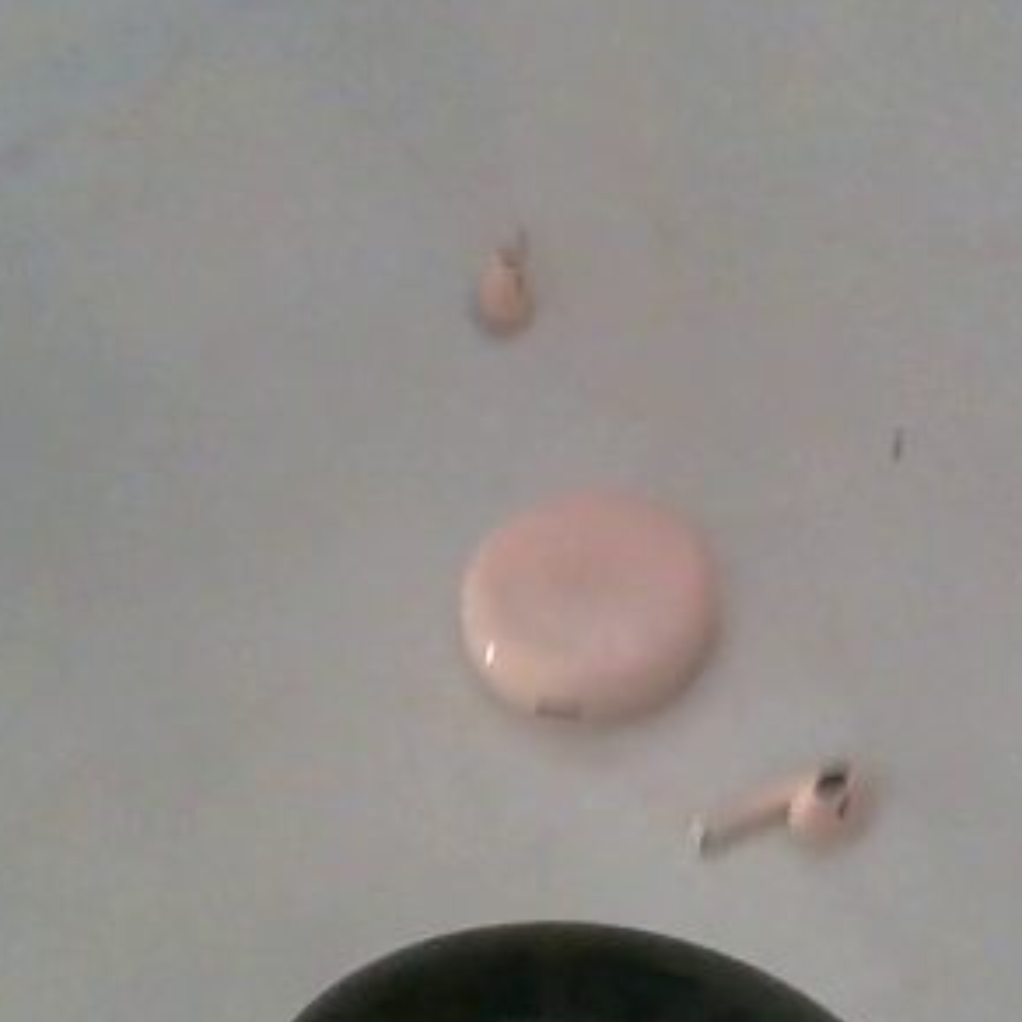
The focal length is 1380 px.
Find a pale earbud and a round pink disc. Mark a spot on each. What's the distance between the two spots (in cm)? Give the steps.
Pale earbud: pixel (813, 803), depth ~ 24.2 cm
Round pink disc: pixel (586, 600), depth ~ 26.2 cm
Difference in the image plane ~ 5.4 cm
Depth difference = 26.2 - 24.2 = 2.0 cm
Straight-line distance = sqrt(difference in the image plane**2 + depth difference**2) = sqrt(5.4**2 + 2.0**2) = 5.8 cm
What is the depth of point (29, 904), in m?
0.265
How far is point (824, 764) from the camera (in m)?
0.259
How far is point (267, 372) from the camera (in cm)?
33.1
